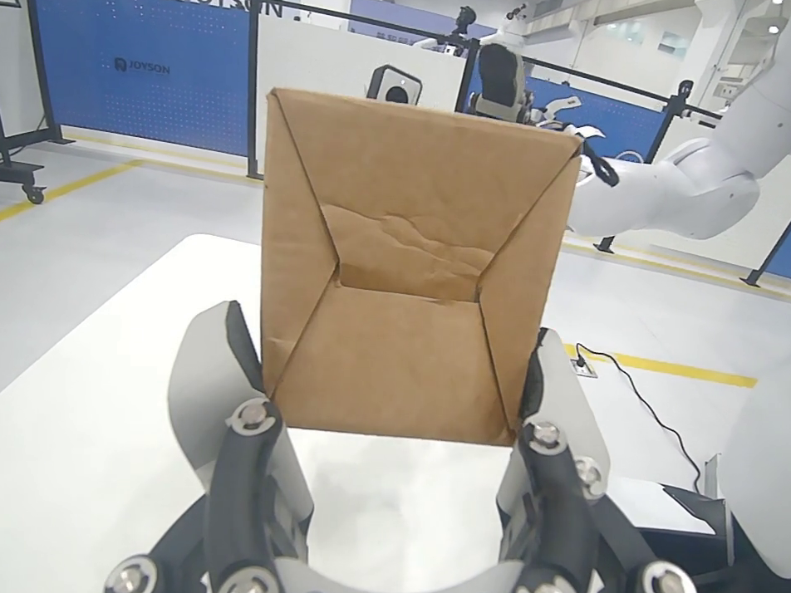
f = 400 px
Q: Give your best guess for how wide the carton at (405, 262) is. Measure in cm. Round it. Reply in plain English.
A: To grasp the carton at (405, 262), the gripper must open about 8 cm.
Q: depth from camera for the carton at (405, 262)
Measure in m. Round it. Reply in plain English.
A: The distance between the lens and the carton at (405, 262) is 0.10 m.
